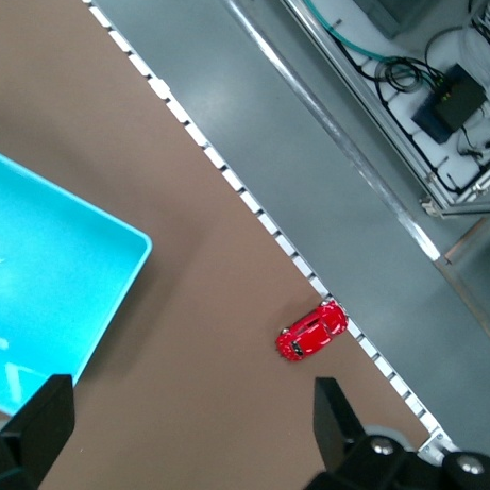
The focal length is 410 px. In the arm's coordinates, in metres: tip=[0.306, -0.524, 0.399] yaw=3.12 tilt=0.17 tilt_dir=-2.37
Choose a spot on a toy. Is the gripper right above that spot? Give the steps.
Toy: pixel (313, 332)
Spot straight below the gripper: (178, 283)
Offset right in the picture ≈ 0.181 m
Offset up in the picture ≈ -0.069 m
Picture right, in the arm's axes = (cos(yaw), sin(yaw)) = (cos(3.12), sin(3.12)) = (-1.000, 0.022)
Picture up, in the arm's axes = (-sin(yaw), cos(yaw)) = (-0.022, -1.000)
Move = offset right · picture right + offset up · picture up = 0.181 · (-1.000, 0.022) + (-0.069) · (-0.022, -1.000) = (-0.179, 0.073) m
New position = tip + move = (0.306, -0.524) + (-0.179, 0.073) = (0.127, -0.451) m
Length of the move = √((-0.179)² + 0.073²) = 0.193 m
Lined up (within 0.02 m)? 0.193 ≥ 0.02, so no
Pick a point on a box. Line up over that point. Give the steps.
Box: pixel (43, 288)
Spot straight below the gripper: (178, 283)
Offset right in the picture ≈ -0.177 m
Offset up in the picture ≈ -0.003 m
Picture right, in the arm's axes = (cos(yaw), sin(yaw)) = (cos(3.12), sin(3.12)) = (-1.000, 0.022)
Picture up, in the arm's axes = (-sin(yaw), cos(yaw)) = (-0.022, -1.000)
Move = offset right · picture right + offset up · picture up = -0.177 · (-1.000, 0.022) + (-0.003) · (-0.022, -1.000) = (0.177, -0.001) m
New position = tip + move = (0.306, -0.524) + (0.177, -0.001) = (0.483, -0.525) m
Length of the move = √(0.177² + (-0.001)²) = 0.177 m
Already lined up (within 0.02 m)? 0.177 ≥ 0.02, so no
